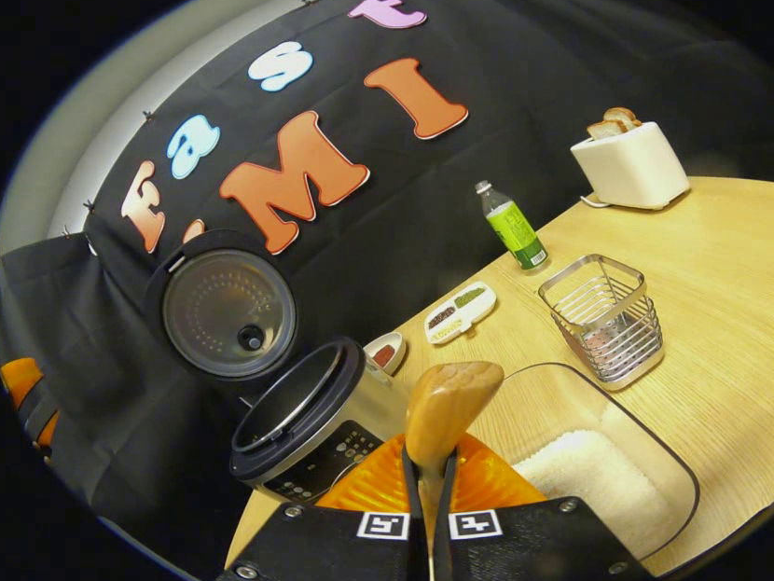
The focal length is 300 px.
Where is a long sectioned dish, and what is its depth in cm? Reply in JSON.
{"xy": [461, 311], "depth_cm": 59.2}
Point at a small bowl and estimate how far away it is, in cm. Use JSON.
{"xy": [387, 352], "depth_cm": 62.9}
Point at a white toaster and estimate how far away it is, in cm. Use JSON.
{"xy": [630, 166], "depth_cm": 35.4}
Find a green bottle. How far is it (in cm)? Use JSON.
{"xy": [513, 227], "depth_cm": 50.4}
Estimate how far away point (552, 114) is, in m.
0.601
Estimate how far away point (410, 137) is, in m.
0.627
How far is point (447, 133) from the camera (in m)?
0.625
